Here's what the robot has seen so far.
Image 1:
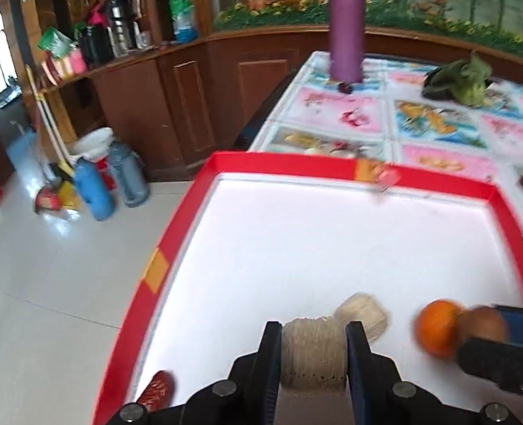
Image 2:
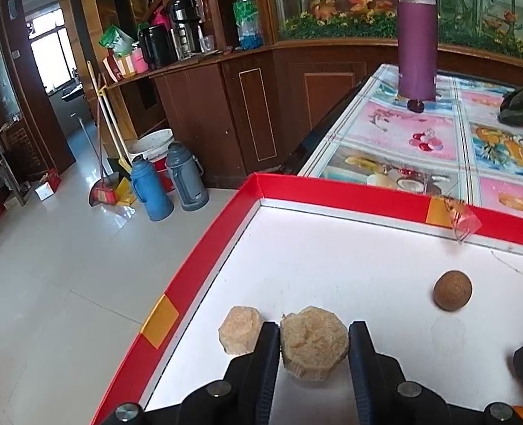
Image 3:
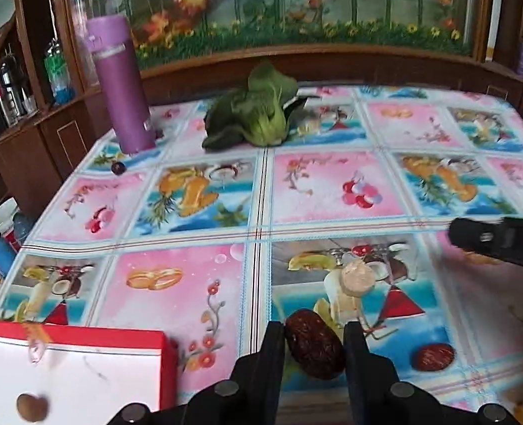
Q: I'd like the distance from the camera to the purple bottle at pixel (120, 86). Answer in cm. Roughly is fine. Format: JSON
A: {"estimate_cm": 38}
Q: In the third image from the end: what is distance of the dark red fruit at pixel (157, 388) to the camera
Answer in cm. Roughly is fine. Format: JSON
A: {"estimate_cm": 14}
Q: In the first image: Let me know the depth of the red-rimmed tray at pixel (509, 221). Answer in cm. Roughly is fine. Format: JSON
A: {"estimate_cm": 19}
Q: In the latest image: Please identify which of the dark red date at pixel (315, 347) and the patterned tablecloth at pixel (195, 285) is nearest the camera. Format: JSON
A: {"estimate": "dark red date"}
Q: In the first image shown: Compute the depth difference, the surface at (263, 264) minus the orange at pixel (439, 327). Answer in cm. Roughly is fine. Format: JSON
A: {"estimate_cm": 8}
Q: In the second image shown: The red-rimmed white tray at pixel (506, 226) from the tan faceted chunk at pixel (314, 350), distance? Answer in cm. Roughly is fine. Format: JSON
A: {"estimate_cm": 16}
